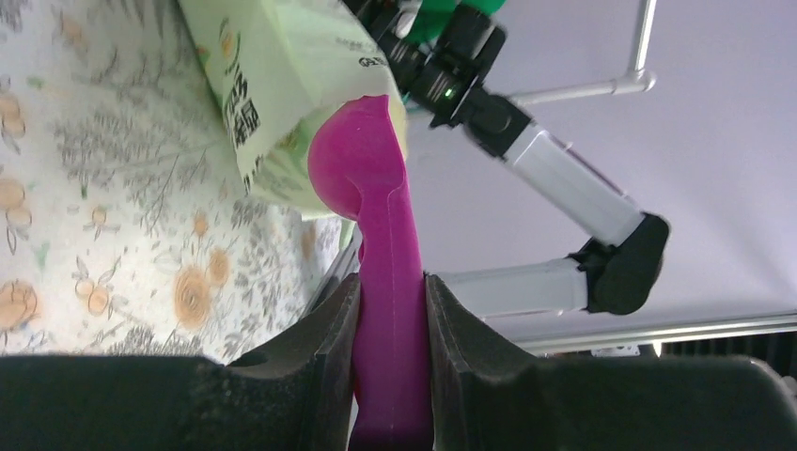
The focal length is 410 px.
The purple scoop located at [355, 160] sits 2 inches from the gripper's fingertips.
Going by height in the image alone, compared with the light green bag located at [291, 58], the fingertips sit lower.
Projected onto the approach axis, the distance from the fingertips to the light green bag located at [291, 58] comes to 5 inches.
